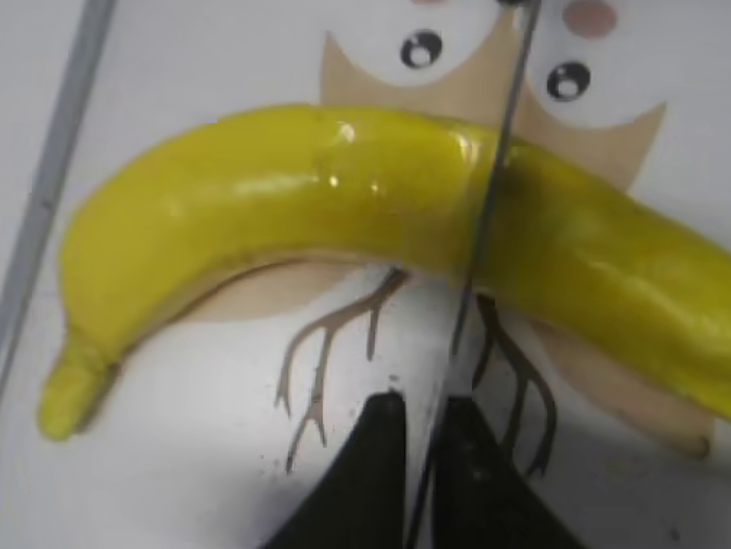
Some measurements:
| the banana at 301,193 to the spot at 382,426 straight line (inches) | 2.2 |
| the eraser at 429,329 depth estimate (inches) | not in frame |
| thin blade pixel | 484,226 |
